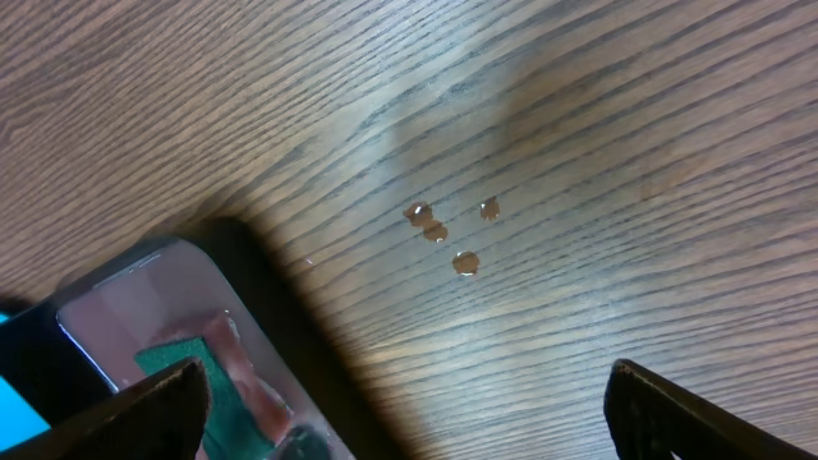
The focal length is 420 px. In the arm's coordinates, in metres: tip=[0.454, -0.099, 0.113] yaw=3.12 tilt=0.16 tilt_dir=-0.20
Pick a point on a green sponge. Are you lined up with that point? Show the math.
Green sponge: pixel (225, 406)
Going straight down, the gripper lands at: (445, 207)
Gap right in the image ≈ -0.123 m
Gap up in the image ≈ -0.127 m
Image right, in the arm's axes = (cos(yaw), sin(yaw)) = (cos(3.12), sin(3.12)) = (-1.000, 0.022)
Image up, in the arm's axes = (-sin(yaw), cos(yaw)) = (-0.022, -1.000)
Move = gap right * image right + gap up * image up = -0.123 * (-1.000, 0.022) + (-0.127) * (-0.022, -1.000) = (0.126, 0.124) m
Goal = tip + move = (0.454, -0.099) + (0.126, 0.124) = (0.580, 0.025) m
Distance to move = sqrt(0.126^2 + 0.124^2) = 0.177 m
Lined up (within 0.02 m)? 0.177 >= 0.02, so no
